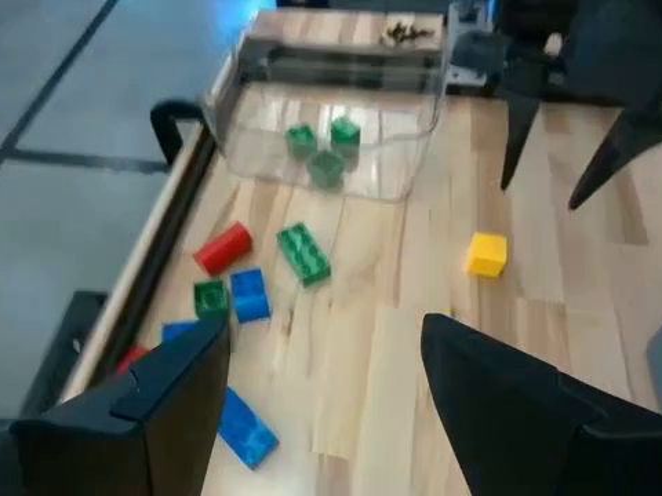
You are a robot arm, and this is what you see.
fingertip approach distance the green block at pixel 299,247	34 cm
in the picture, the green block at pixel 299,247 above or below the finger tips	above
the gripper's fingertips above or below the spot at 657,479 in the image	above
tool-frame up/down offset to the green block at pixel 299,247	10 cm down
